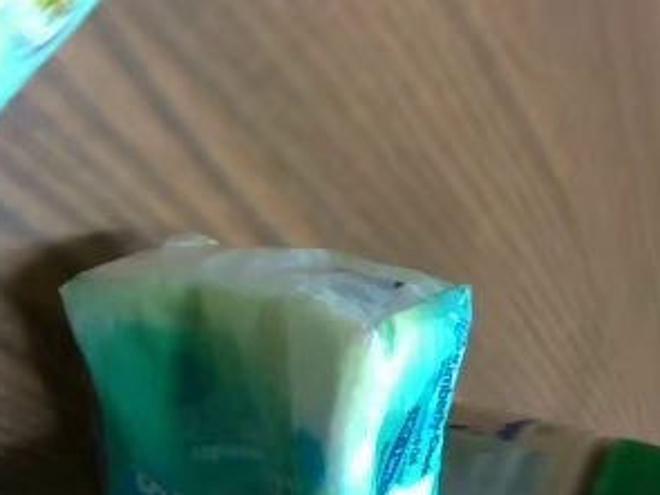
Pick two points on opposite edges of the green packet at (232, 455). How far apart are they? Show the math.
True size ≈ 5.1 cm
Edges: (108, 477), (443, 420)
Size in pixels = √((443 − 108)² + (477 − 420)²) = 340 px
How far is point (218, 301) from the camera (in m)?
0.09
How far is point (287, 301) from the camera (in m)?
0.08
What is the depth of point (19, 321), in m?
0.10
